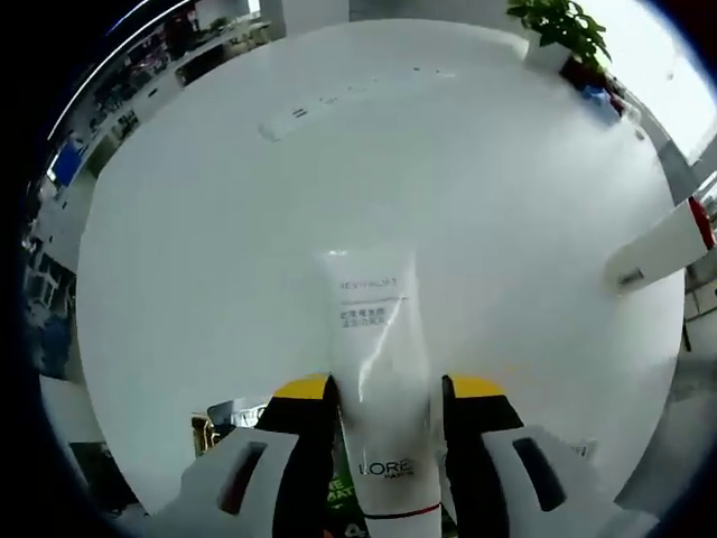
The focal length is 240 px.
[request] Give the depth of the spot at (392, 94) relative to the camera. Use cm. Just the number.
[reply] 22.2
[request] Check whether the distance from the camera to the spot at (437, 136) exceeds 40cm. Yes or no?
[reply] No.
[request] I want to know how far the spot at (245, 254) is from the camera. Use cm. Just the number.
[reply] 14.9
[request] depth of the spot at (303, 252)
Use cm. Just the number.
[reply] 15.0
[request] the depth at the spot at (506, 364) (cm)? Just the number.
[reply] 13.0
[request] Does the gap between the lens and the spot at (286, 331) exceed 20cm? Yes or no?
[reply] No.
